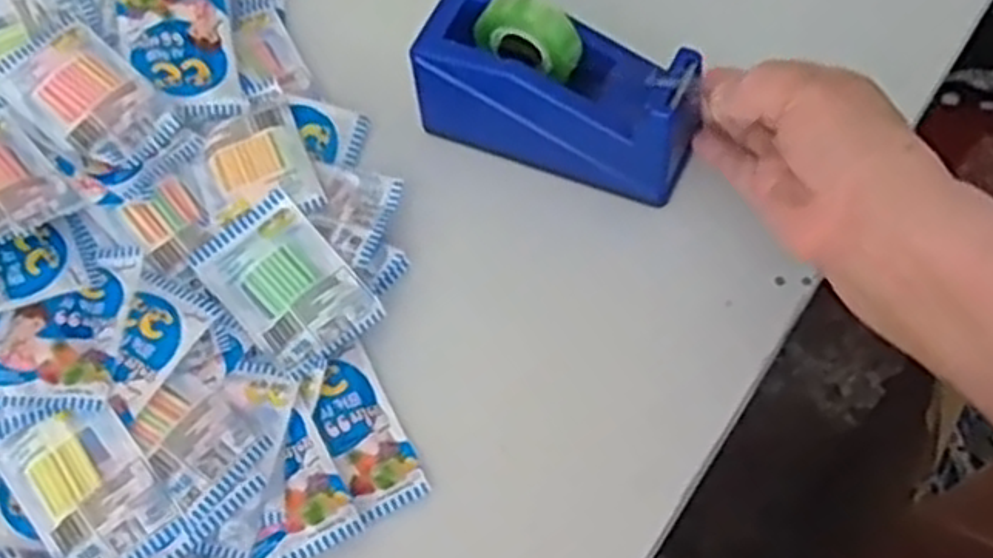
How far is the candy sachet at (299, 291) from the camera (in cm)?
49.7
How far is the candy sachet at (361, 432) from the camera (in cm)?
47.4
